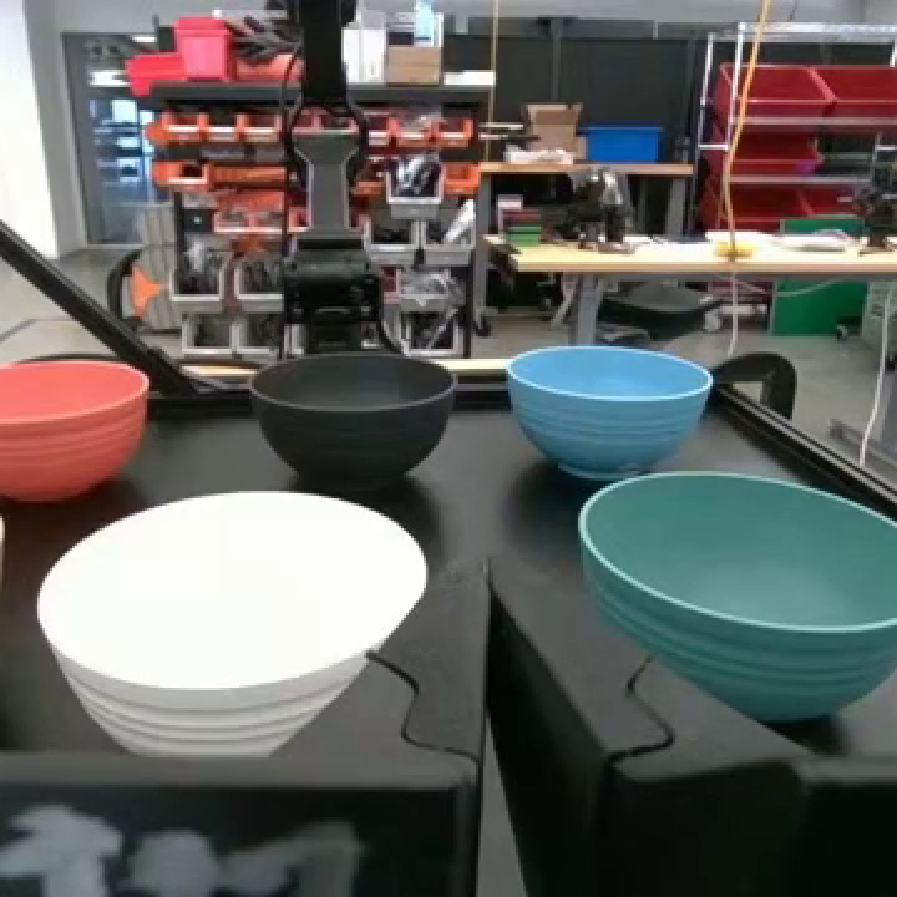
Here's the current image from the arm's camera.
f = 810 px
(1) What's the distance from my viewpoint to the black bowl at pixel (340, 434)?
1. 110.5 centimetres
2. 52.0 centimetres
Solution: 2
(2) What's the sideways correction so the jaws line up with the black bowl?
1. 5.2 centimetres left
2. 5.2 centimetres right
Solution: 1
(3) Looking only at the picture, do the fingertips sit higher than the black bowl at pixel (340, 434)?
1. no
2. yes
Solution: 1
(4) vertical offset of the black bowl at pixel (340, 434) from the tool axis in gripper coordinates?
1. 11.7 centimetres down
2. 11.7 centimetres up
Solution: 1
